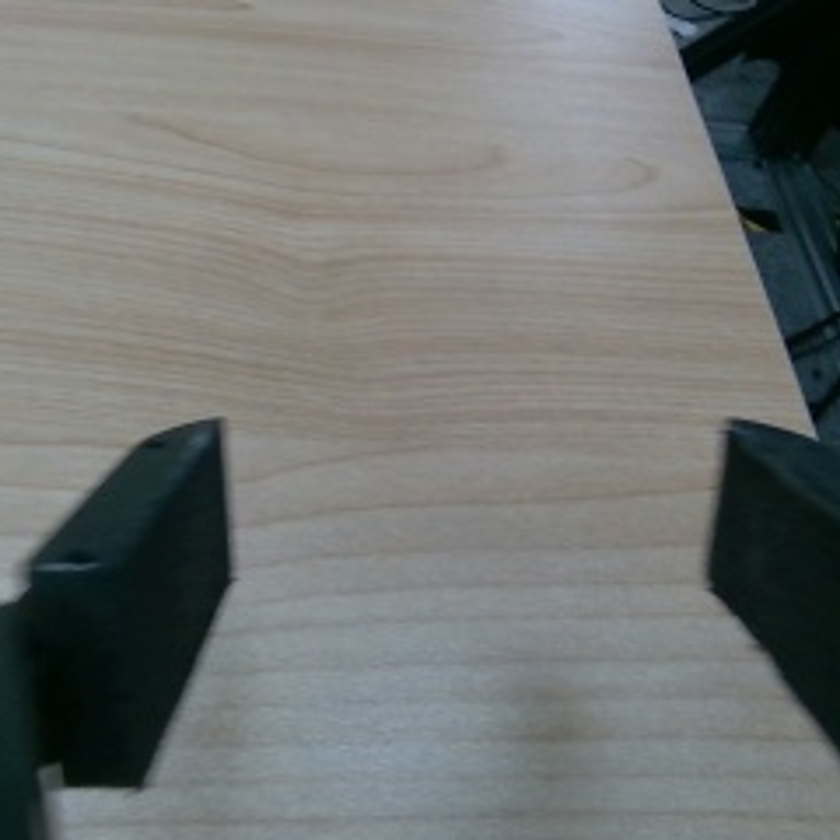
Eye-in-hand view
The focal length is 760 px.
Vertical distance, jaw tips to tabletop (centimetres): 3.4
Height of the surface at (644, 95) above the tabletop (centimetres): 0.0
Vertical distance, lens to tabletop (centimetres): 13.1
